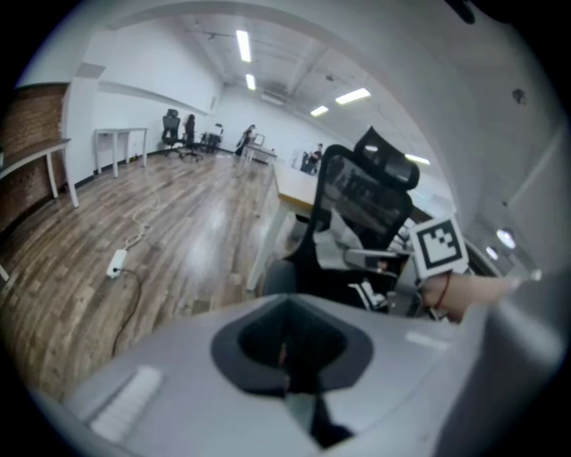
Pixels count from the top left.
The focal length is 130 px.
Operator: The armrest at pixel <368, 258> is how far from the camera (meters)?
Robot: 0.20 m
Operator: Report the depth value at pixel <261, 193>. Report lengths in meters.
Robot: 2.54 m
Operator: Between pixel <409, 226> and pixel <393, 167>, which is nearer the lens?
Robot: Pixel <393, 167>
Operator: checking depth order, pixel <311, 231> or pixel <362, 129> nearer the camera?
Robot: Pixel <311, 231>
